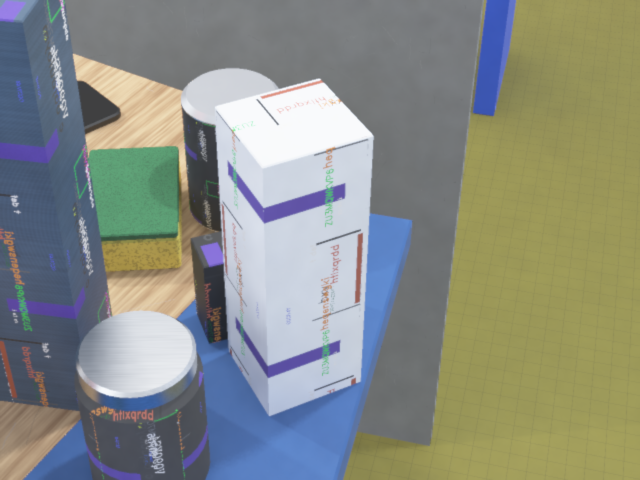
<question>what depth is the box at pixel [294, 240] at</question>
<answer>Roughly 651 mm.</answer>
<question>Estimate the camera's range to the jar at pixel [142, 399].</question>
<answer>Roughly 613 mm.</answer>
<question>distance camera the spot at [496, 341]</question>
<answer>Roughly 1716 mm.</answer>
